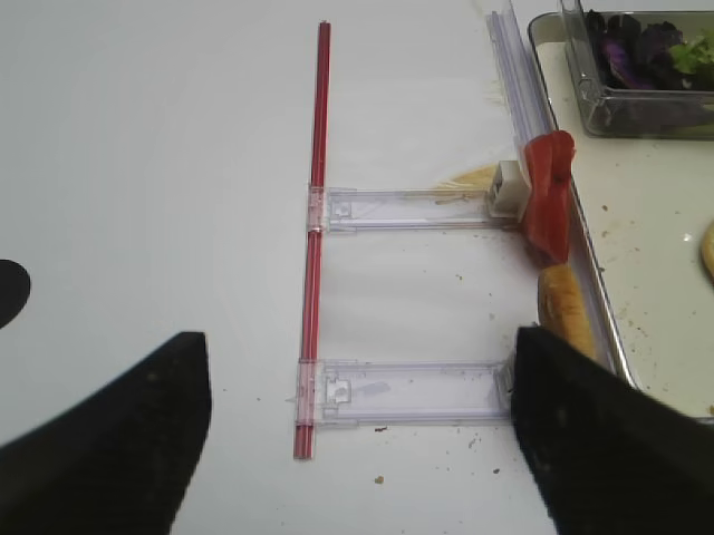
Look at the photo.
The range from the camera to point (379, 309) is 36 cm.
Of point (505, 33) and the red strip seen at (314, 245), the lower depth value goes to the red strip seen at (314, 245).
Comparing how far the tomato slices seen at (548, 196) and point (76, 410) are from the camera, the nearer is point (76, 410).
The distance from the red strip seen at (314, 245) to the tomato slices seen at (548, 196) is 16 cm.
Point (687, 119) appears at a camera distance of 42 cm.
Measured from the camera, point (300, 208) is 41 cm away.
